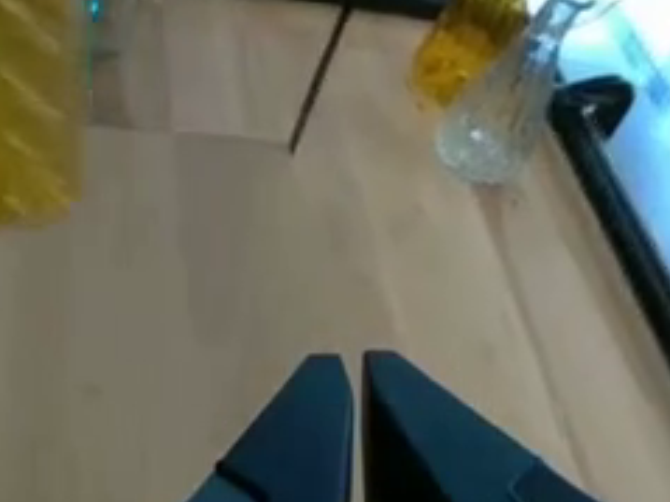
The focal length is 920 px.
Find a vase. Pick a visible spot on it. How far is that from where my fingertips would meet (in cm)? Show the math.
Where the fingertips would meet: at (356, 394), depth ≈ 10.9 cm
Vase: at (494, 121), depth ≈ 64.0 cm
Ahead = object depth - fingertip depth = 64.0 - 10.9 = 53.1 cm
Right of the fingertips ≈ 14.8 cm
Down from the fingertips ≈ -9.9 cm
Distance = sqrt(ahead^2 + right^2 + down^2) = sqrt(53.1^2 + 14.8^2 + (-9.9)^2) = 56.0 cm
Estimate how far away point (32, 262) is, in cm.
43.9
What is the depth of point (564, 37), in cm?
61.7
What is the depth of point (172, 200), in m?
0.492
